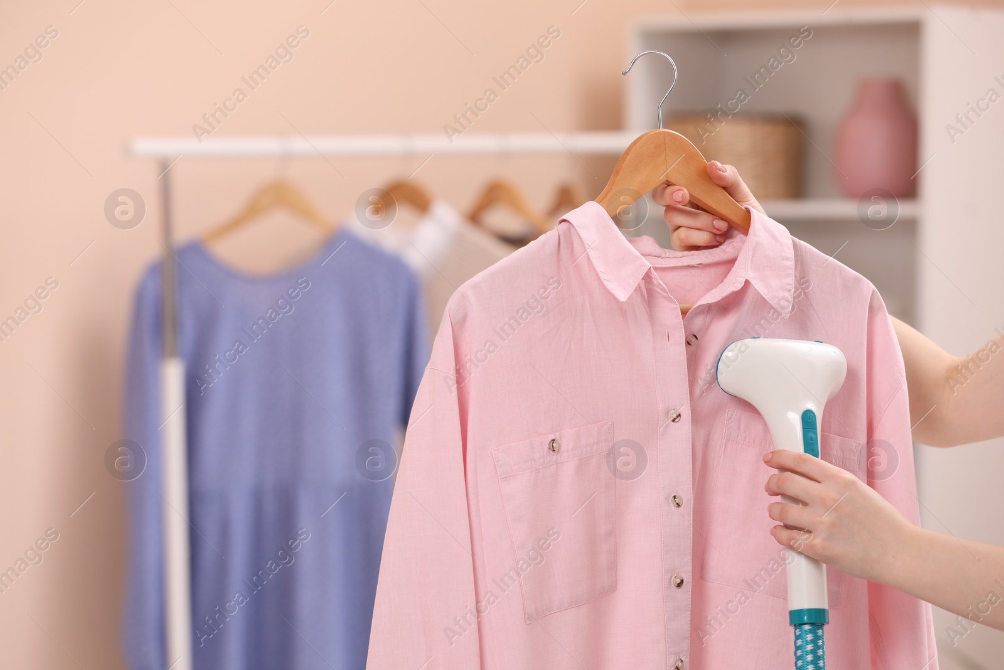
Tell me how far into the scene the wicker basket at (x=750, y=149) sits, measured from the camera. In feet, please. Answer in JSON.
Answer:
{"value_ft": 7.3}
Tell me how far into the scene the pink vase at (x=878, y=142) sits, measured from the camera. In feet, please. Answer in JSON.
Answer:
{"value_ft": 7.2}
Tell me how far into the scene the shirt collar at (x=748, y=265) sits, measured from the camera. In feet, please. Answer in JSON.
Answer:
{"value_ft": 4.0}
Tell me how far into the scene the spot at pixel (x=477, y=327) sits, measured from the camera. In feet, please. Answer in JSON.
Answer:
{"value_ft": 4.0}
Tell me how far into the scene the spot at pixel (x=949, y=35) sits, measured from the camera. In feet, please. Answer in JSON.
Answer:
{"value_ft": 6.8}
